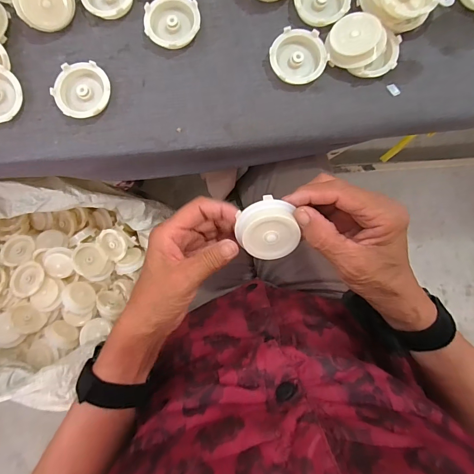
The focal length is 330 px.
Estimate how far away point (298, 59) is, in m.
0.35
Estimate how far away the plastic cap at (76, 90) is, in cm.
35.6
